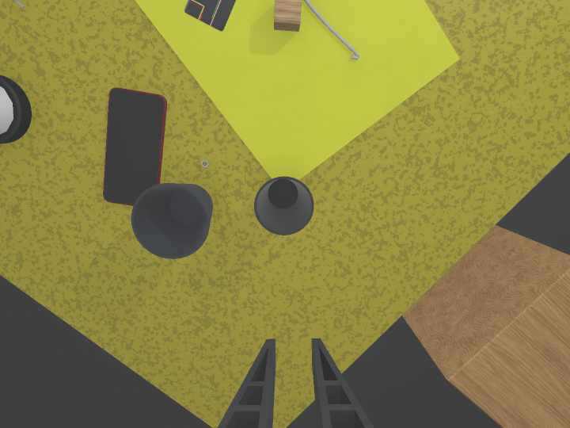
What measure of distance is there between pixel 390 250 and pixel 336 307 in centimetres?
11.9

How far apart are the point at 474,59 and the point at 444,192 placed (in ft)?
0.591

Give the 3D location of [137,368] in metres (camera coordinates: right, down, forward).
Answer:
(-0.232, 0.242, 0.566)

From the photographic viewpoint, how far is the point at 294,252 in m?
0.531

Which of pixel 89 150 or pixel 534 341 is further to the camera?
pixel 534 341

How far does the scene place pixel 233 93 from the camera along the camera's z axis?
0.481m

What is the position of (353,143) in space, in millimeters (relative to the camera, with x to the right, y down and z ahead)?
(95, -97, 500)

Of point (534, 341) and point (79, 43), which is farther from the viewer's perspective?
point (534, 341)

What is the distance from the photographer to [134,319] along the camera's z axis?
549 millimetres

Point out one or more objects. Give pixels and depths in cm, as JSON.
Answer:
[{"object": "cube", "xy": [287, 15], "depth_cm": 43.3}, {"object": "phone", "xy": [133, 144], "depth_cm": 48.7}, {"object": "cup", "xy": [283, 205], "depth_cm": 51.0}]

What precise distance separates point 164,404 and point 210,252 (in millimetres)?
1323

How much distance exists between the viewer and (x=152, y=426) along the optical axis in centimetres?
155.8

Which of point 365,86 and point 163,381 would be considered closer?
point 365,86

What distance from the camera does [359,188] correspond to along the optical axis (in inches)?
20.21

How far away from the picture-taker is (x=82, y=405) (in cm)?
153.1

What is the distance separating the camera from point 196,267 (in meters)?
0.533

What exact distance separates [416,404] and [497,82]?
58.86 inches

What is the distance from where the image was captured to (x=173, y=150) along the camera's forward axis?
1.632ft
